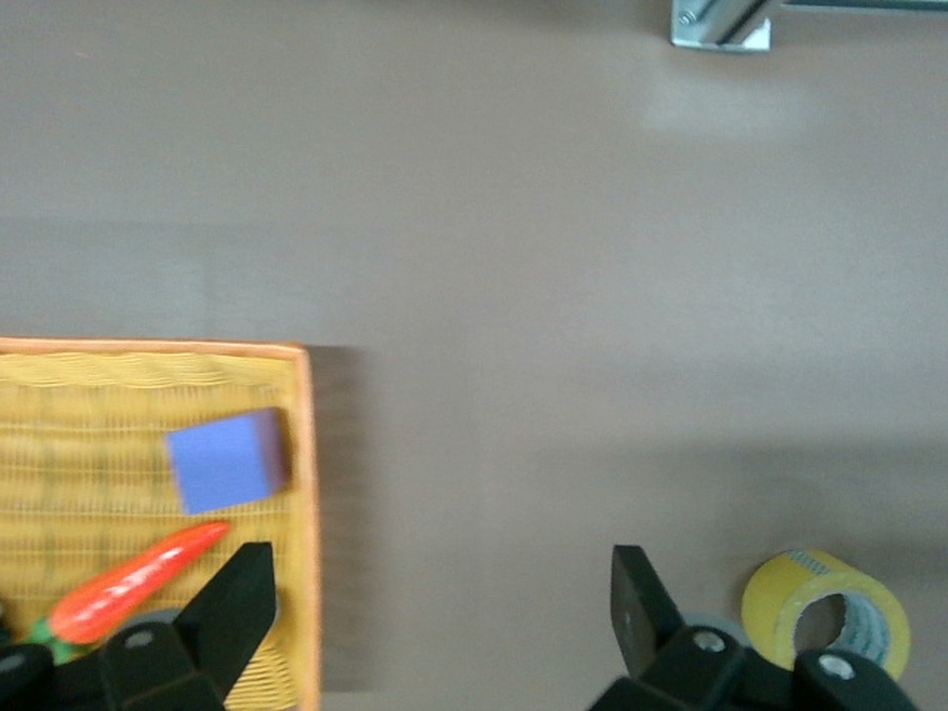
[request] How far is the purple block in front of your fingers, counting only the gripper's forward direction? Measure in metres.
[reply] Roughly 0.234 m.
[request] My fingers vs the purple block: how far apart, left to right? Measure in metres.
[reply] 0.167 m left.
